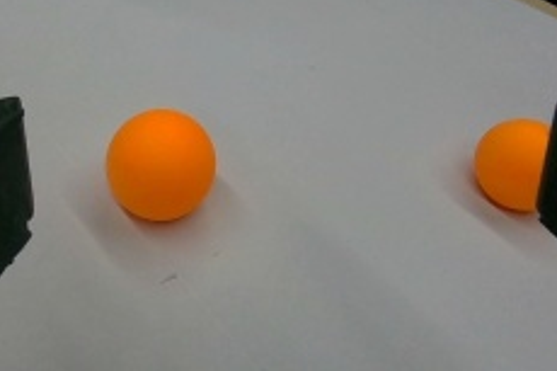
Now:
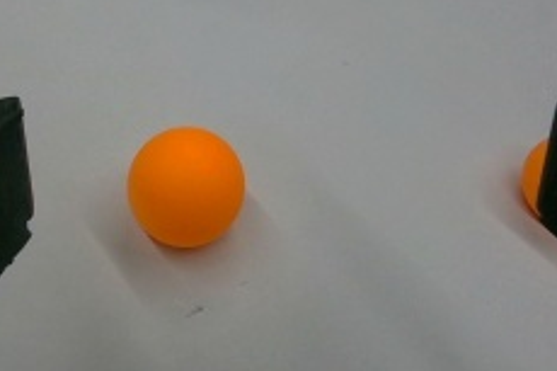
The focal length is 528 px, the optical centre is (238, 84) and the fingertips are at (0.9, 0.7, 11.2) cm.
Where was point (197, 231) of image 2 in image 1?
[171, 206]
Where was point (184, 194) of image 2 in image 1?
[158, 167]
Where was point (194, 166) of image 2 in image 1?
[170, 145]
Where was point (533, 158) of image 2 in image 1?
[485, 149]
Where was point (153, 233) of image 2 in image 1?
[129, 208]
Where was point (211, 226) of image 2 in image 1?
[184, 201]
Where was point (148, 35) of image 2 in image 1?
[127, 41]
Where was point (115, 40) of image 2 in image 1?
[95, 44]
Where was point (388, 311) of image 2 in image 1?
[353, 281]
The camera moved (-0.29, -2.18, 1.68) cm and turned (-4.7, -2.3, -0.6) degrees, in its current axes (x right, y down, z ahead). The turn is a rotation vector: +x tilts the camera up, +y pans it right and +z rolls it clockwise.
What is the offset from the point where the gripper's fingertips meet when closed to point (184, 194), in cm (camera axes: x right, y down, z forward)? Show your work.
Same point in image 1: (158, 167)
Lens distortion: small
Without the rotation = (158, 167) rotated by (4.7, 2.3, 0.6) degrees = (180, 122)
Shift in y = 122 - 194 = -72 px
Pixels from centre = 122 - 84 = 38 px
Depth = (focal length * move down - pixels from centre * move ahead) / shift = (528 * (-2.18) - 38 * 1.68) / (-72) = (-1151.04 - 63.84) / (-72) = -1214.88 / (-72) = 16.9 cm
Right of the camera = (x - centre x) * depth / focal length = (184 - 238) * 16.9 / 528 = -1.7 cm
Down from the camera = (y - centre y) * depth / focal length = (194 - 84) * 16.9 / 528 = 3.5 cm
Offset = (right, down, depth) - fingertips = (-1.7, 3.5, 16.9) - (0.9, 0.7, 11.2) = (-2.6, 2.8, 5.7) cm
Would the fingertips close on that exact spot? no
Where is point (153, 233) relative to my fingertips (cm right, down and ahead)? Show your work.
Same point in image 1: (129, 208)
Lens distortion: small
Without the rotation = (129, 208) rotated by (4.7, 2.3, 0.6) degrees = (151, 161)
Shift in y = 161 - 233 = -72 px
Pixels from centre = 161 - 84 = 77 px
Depth = (focal length * move down - pixels from centre * move ahead) / shift = (528 * (-2.18) - 77 * 1.68) / (-72) = (-1151.04 - 129.36) / (-72) = -1280.4 / (-72) = 17.8 cm
Right of the camera = (x - centre x) * depth / focal length = (153 - 238) * 17.8 / 528 = -2.9 cm
Down from the camera = (y - centre y) * depth / focal length = (233 - 84) * 17.8 / 528 = 5.0 cm
Offset = (right, down, depth) - fingertips = (-2.9, 5.0, 17.8) - (0.9, 0.7, 11.2) = (-3.8, 4.3, 6.6) cm
Would the fingertips close on that exact spot? no
